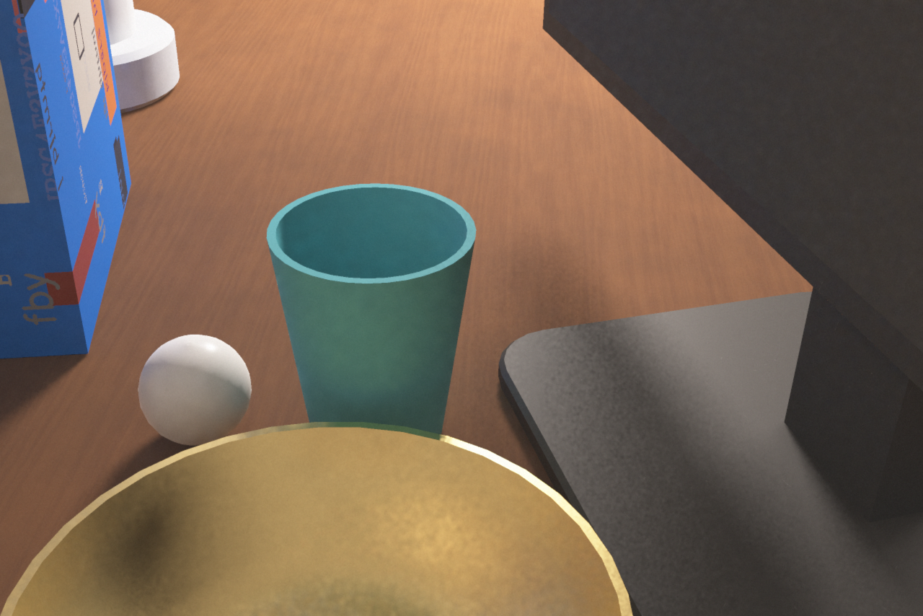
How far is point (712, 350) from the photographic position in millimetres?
457

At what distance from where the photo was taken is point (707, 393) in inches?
17.03

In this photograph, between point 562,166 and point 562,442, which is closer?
point 562,442

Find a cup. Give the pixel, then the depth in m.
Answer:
(373, 322), 0.365 m

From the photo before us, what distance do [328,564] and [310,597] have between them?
0.01 m

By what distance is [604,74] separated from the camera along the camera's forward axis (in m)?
0.51

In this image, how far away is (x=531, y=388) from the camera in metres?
0.43

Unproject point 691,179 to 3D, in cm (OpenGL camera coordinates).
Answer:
(12.4, 6.9, -61.3)

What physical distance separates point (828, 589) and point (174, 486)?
204 mm

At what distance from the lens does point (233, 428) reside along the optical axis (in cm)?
41.1

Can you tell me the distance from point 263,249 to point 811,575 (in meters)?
0.30

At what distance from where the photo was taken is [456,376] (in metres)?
0.46

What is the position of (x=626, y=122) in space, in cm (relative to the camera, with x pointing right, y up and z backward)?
(9.8, 11.0, -67.8)

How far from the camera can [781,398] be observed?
0.43 meters

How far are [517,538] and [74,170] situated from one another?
23.9cm

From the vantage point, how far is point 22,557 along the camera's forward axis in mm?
368

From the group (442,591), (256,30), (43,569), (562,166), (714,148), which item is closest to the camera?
(43,569)
